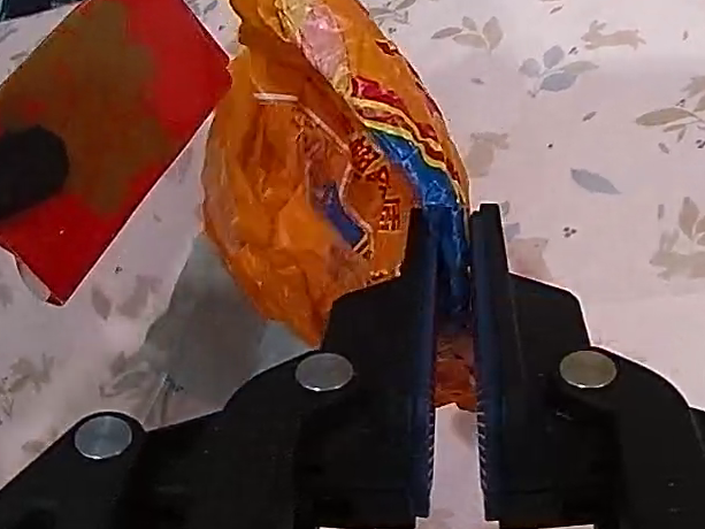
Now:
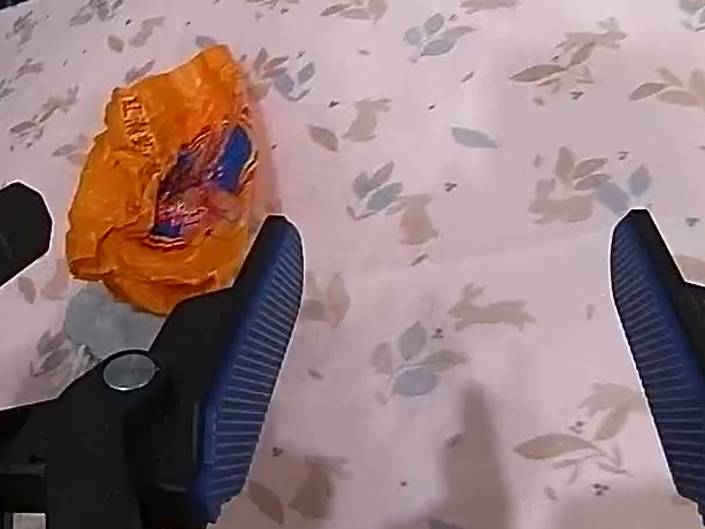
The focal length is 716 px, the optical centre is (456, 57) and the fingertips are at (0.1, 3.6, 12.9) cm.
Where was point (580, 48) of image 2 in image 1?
out of view
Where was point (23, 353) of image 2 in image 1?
[94, 373]
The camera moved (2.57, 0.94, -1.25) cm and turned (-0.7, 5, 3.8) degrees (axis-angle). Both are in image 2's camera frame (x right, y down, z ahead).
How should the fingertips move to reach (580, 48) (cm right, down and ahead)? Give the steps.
Same point in image 1: out of view, so can't triangulate
Depth by eye ≈ 30.4 cm
Right of the camera = (x - centre x) · depth / focal length = (580 - 456) · 30.4 / 716 = 5.3 cm
Down from the camera = (y - centre y) · depth / focal length = (48 - 57) · 30.4 / 716 = -0.4 cm
From the fingertips = (right, down, depth) - fingertips = (5.3, -0.4, 30.4) - (0.1, 3.6, 12.9) = (5.2, -4.0, 17.5) cm
Between the fingers? no
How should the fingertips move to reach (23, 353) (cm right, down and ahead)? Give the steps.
Same point in image 1: (94, 373)
Lens distortion: too large to triangulate
Depth by eye ≈ 25.2 cm
Right of the camera ≈ -19.0 cm
Down from the camera ≈ 13.0 cm
From the fingertips = (right, down, depth) - fingertips = (-19.0, 13.0, 25.2) - (0.1, 3.6, 12.9) = (-19.1, 9.4, 12.3) cm
Between the fingers? no
